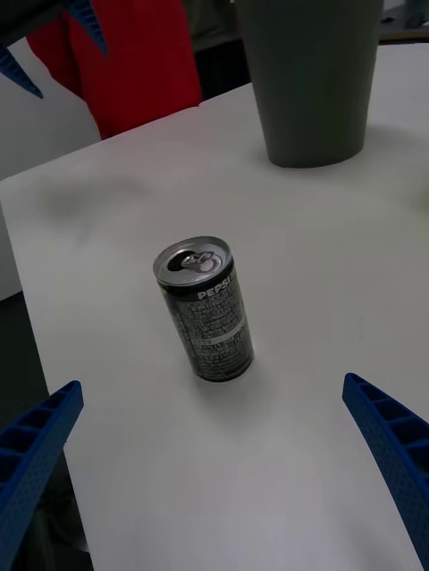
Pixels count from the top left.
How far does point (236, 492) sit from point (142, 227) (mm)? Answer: 379 mm
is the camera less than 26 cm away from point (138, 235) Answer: No
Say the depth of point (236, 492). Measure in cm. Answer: 20.6 cm
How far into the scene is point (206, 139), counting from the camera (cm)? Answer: 76.0 cm
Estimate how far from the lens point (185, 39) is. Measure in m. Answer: 0.979 m
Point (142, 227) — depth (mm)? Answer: 503 mm
